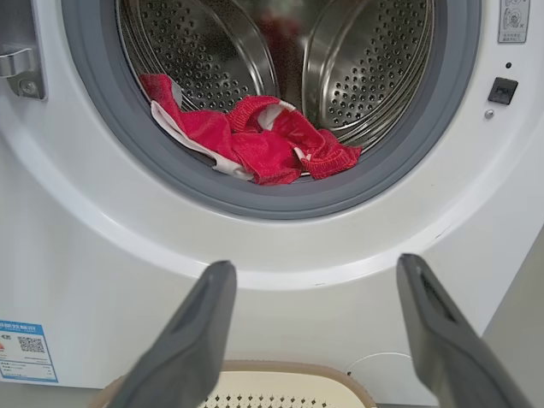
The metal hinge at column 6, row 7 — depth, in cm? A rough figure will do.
It's 31 cm away.
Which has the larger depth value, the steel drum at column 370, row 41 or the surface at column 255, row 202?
The steel drum at column 370, row 41 is further.
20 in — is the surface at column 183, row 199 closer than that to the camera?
yes
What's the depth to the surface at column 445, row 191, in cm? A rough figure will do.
It's roughly 39 cm from the lens.
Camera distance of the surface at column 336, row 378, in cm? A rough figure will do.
44 cm from the camera.
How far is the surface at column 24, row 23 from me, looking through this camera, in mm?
Around 323 mm.
